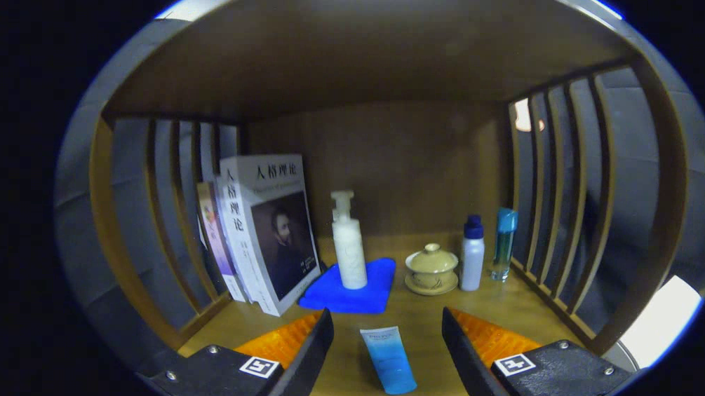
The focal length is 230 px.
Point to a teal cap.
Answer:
[507,222]

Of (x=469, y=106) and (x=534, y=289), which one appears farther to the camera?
(x=469, y=106)

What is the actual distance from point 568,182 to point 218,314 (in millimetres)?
583

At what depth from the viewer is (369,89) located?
312mm

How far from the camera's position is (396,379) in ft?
0.47

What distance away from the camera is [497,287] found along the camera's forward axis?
0.29 meters

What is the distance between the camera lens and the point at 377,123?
395mm

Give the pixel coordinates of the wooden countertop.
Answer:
(421, 312)

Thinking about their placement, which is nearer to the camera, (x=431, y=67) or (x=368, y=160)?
(x=431, y=67)

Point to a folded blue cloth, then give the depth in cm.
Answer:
(364, 301), 30.0 cm

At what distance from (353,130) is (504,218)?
0.31 meters

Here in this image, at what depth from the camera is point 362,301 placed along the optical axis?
0.30 m

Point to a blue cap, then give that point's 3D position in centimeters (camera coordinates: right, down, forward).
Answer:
(473, 228), at (17.1, 4.8, 29.1)

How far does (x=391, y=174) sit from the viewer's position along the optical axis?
0.41 meters

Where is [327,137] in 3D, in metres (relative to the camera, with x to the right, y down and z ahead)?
(-0.048, -0.130, 0.415)

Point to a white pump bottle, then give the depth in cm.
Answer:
[348, 242], 33.2 cm

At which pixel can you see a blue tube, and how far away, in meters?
(388, 359), 0.174 meters

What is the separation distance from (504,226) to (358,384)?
32.6 centimetres

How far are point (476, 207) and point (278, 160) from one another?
0.36 m

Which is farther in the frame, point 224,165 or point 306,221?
point 306,221

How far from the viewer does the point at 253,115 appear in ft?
1.24

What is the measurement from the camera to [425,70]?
23.2cm

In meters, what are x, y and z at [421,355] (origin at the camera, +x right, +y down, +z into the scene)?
(0.071, 0.203, 0.190)
